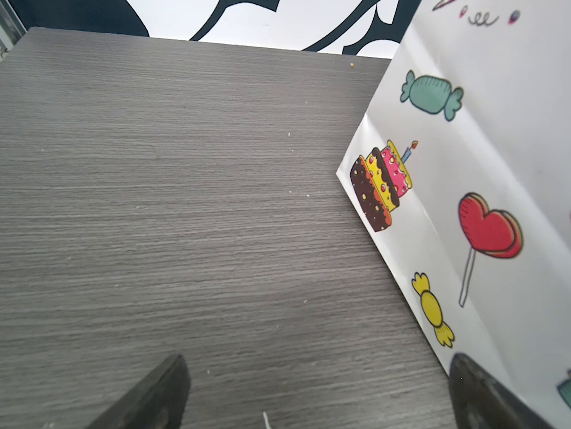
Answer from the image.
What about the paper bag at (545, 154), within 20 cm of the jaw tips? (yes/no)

Yes

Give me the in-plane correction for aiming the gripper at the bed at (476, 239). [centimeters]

Not in the image

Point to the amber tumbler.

Amber tumbler not found

